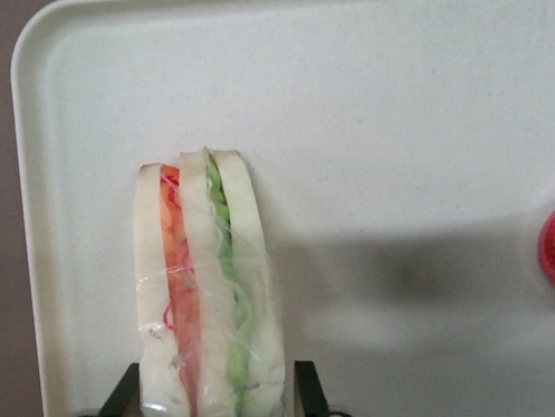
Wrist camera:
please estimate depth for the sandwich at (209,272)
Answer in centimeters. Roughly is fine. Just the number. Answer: 14
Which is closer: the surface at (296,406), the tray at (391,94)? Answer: surface at (296,406)
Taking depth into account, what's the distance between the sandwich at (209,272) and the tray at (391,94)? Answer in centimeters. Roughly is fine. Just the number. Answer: 11
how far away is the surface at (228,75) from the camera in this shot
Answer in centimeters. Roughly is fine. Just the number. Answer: 19
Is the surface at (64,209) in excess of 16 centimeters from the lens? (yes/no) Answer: yes
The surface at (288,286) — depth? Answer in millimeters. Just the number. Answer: 198
